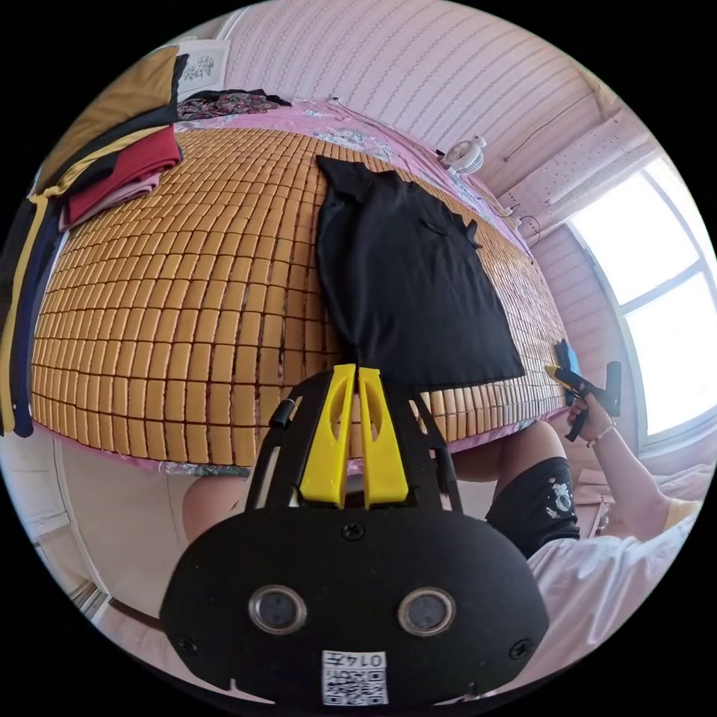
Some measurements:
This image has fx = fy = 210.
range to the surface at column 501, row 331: 51 centimeters
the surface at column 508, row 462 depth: 51 centimeters
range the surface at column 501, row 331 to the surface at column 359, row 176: 60 centimeters
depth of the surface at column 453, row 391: 36 centimeters
